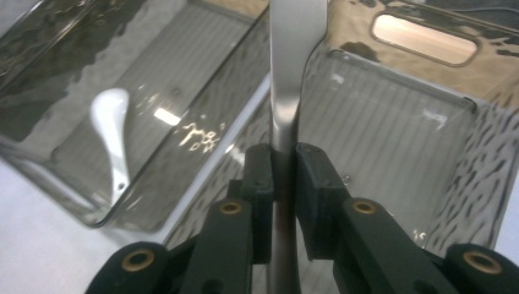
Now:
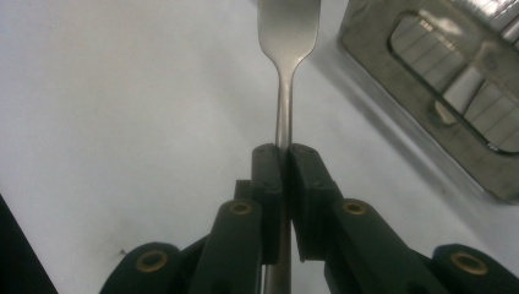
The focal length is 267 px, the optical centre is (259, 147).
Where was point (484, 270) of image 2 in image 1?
on the gripper
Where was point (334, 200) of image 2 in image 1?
on the gripper
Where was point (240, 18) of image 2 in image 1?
hidden
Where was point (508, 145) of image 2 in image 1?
out of view
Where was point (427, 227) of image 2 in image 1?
out of view
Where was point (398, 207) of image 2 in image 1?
out of view
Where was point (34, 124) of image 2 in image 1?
out of view
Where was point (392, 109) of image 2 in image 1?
out of view
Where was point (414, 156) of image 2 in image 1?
out of view
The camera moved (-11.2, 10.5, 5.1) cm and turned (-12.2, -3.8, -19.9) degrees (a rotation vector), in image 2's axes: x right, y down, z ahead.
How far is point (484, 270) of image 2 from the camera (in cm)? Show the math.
In image 1: it moves with the camera, so can't triangulate
Estimated depth ~ 5.0 cm
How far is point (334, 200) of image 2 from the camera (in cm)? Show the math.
In image 1: it moves with the camera, so can't triangulate
Estimated depth ~ 6.9 cm
